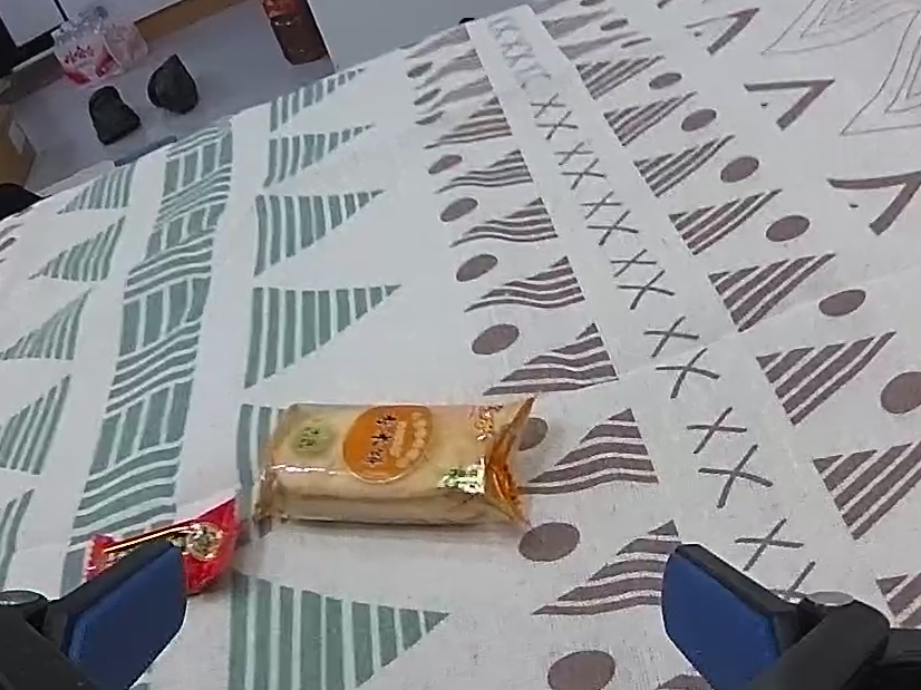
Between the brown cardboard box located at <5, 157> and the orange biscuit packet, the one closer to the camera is the orange biscuit packet.
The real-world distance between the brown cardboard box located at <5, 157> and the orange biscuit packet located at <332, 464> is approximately 78.2 inches.
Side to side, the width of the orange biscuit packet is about 1.5 inches.
